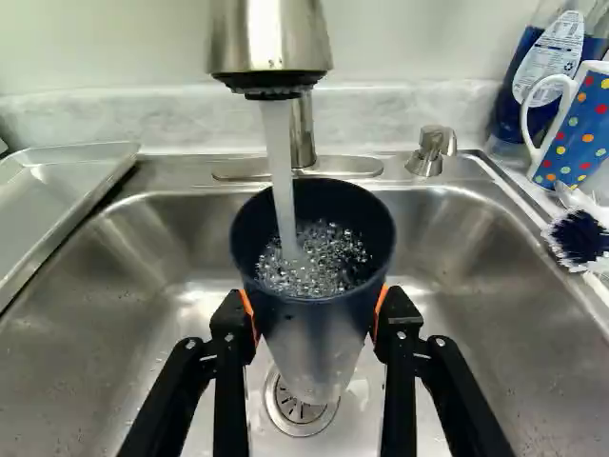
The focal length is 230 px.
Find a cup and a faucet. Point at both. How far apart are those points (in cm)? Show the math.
Cup: pixel (572, 152), depth ~ 27.3 cm
Faucet: pixel (428, 162), depth ~ 33.3 cm
Difference in the image plane ~ 15.4 cm
Depth difference = 33.3 - 27.3 = 6.0 cm
Distance = sqrt(difference in the image plane**2 + depth difference**2) = sqrt(15.4**2 + 6.0**2) = 16.5 cm
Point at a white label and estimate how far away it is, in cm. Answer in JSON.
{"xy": [555, 54], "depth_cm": 26.8}
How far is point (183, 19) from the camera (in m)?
0.30
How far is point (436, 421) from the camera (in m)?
0.31
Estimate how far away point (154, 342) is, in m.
0.36
